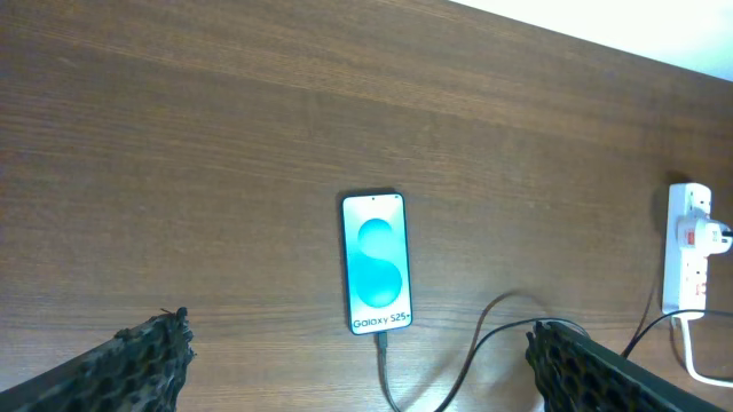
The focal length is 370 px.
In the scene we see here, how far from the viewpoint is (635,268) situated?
559 millimetres

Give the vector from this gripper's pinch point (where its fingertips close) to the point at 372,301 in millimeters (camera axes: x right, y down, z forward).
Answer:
(7, 73, 328)

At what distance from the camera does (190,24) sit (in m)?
0.387

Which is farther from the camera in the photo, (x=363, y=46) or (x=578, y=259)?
(x=578, y=259)

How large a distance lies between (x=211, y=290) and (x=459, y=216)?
0.303m

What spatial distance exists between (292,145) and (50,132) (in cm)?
22.6

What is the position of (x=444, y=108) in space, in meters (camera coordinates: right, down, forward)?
(0.098, -0.127, 0.472)

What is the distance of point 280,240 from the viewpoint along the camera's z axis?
40.7cm

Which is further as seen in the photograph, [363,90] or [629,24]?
[629,24]

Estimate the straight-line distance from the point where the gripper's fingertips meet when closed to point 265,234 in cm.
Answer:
32.7

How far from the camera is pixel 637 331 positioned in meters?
0.557

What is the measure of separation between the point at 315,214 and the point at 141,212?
0.574 feet

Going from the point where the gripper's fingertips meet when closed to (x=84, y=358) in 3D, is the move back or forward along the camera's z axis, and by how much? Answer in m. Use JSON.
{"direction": "back", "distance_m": 0.028}

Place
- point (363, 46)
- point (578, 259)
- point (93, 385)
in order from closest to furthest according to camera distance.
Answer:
point (93, 385) → point (363, 46) → point (578, 259)

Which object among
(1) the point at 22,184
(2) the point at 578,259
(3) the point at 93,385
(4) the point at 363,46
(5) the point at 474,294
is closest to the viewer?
(3) the point at 93,385

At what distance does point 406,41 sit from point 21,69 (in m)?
0.395

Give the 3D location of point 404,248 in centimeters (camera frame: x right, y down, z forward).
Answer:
(4.4, 4.9, 44.0)

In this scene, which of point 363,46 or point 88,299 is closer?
point 88,299

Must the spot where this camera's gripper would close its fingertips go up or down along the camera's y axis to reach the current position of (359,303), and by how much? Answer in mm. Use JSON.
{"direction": "down", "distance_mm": 75}

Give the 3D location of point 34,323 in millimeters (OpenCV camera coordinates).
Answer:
(-307, 107, 340)

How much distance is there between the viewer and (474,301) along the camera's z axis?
47.6 centimetres

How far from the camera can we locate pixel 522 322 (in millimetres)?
496

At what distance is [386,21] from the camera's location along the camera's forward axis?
45.3cm

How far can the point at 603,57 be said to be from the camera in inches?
21.83

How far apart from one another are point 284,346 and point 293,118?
0.826 feet

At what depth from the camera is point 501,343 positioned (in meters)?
0.485

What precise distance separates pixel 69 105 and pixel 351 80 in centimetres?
28.5
